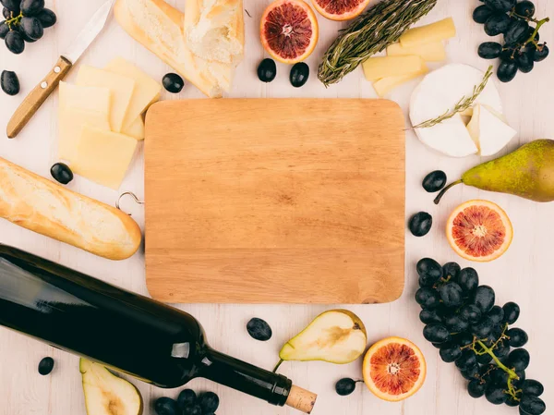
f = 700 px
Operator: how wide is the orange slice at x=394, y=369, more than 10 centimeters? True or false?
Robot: false
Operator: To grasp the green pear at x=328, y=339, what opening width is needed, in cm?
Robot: 5.3 centimeters
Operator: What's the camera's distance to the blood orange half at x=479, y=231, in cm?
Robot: 74.7 centimeters
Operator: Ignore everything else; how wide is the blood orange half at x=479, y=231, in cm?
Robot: 7.2 centimeters
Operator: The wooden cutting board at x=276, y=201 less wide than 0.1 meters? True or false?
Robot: false
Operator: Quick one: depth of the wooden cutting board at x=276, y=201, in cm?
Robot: 73.6 centimeters
